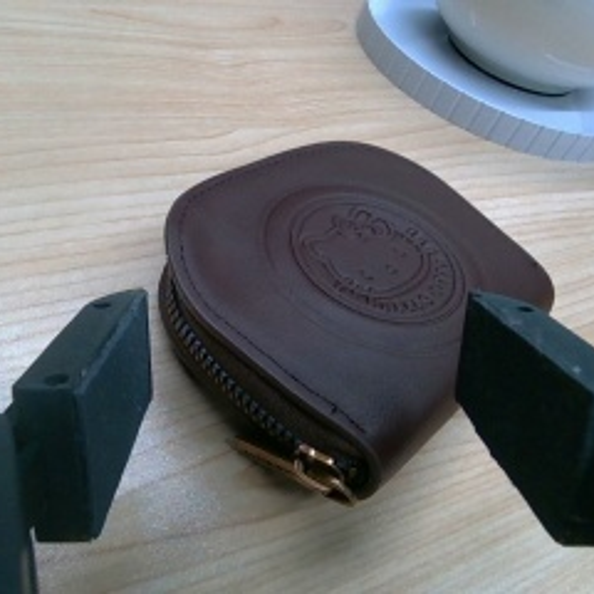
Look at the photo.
Prompt: Jaw opening for the brown zip pouch at (x=332, y=251), in mm? Just the number.
Response: 84

